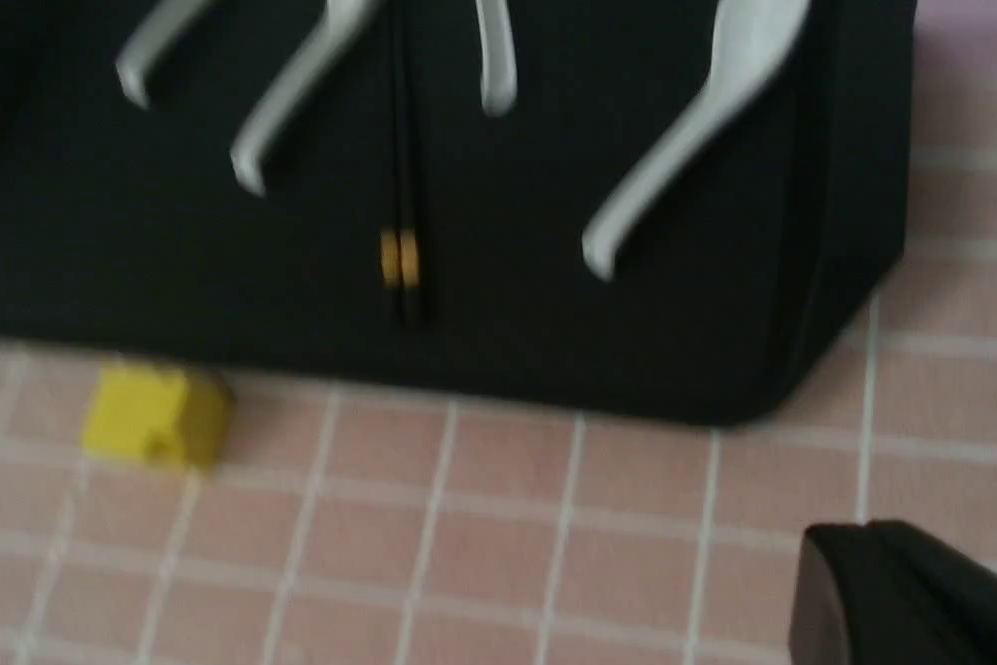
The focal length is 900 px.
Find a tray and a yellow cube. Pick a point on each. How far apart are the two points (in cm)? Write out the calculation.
Tray: pixel (90, 251), depth ≈ 41.2 cm
Yellow cube: pixel (154, 414), depth ≈ 34.6 cm
Difference in the image plane ≈ 8.9 cm
Depth difference = 41.2 - 34.6 = 6.6 cm
Straight-line distance = sqrt(difference in the image plane^2 + depth difference^2) = sqrt(8.9^2 + 6.6^2) = 11.1 cm
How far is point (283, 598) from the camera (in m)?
0.344
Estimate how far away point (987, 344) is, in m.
0.313
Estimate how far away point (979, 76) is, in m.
0.348
